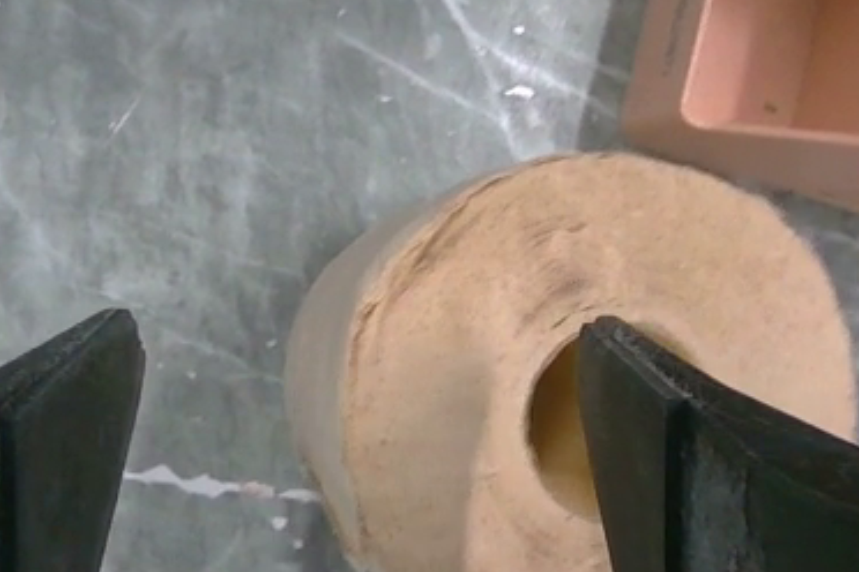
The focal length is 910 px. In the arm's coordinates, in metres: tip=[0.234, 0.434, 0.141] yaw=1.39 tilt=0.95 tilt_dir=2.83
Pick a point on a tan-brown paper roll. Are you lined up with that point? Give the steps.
Tan-brown paper roll: pixel (435, 425)
Where the gripper would land, going straight down: (353, 318)
Error right in the picture ≈ 0.016 m
Error up in the picture ≈ -0.020 m
Picture right, in the arm's axes = (cos(yaw), sin(yaw)) = (cos(1.39), sin(1.39)) = (0.180, 0.984)
Picture up, in the arm's axes = (-sin(yaw), cos(yaw)) = (-0.984, 0.180)
Move = error right × picture right + error up × picture up = 0.016 × (0.180, 0.984) + (-0.020) × (-0.984, 0.180) = (0.023, 0.012) m
New position = tip + move = (0.234, 0.434) + (0.023, 0.012) = (0.257, 0.446) m
Distance to move = √(0.023² + 0.012²) = 0.026 m
Lined up (within 0.02 m)? 0.026 ≥ 0.02, so no
